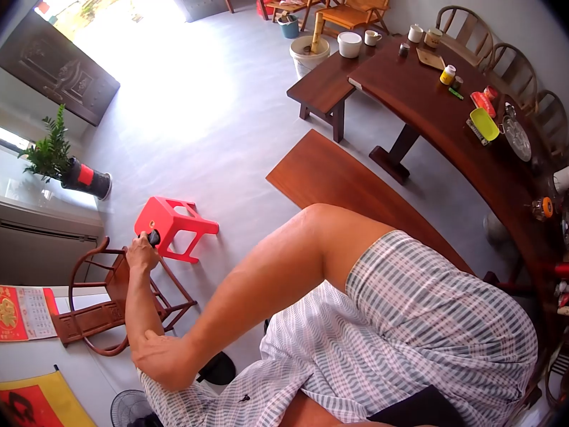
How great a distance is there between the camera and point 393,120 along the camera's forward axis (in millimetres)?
1612

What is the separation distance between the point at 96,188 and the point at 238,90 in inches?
71.71

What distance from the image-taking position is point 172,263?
1.506 m

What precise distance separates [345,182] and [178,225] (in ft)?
3.140

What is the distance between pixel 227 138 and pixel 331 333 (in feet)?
5.656

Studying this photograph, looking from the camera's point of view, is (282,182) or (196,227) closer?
(282,182)

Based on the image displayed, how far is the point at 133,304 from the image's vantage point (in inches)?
14.33

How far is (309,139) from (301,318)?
0.928m

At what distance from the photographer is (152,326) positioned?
34.8 centimetres

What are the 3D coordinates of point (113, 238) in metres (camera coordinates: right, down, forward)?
(-1.925, 0.275, 1.890)

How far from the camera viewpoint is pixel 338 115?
1278 millimetres

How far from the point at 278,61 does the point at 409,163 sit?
58.02 inches

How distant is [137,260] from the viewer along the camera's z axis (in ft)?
1.525

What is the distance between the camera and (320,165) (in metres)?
1.008

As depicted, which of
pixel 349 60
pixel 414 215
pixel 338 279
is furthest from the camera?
pixel 349 60

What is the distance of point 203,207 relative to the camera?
1.634 metres

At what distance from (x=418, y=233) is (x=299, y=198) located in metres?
0.634

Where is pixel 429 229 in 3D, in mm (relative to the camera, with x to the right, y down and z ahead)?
(750, 81, 954)

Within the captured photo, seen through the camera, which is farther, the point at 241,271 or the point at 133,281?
the point at 133,281

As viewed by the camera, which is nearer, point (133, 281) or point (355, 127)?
point (133, 281)

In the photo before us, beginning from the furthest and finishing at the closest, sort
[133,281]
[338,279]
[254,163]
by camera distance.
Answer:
1. [254,163]
2. [133,281]
3. [338,279]

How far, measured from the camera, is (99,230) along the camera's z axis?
6.360 ft

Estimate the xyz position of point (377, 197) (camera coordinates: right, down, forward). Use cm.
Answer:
(43.8, -7.8, 96.7)
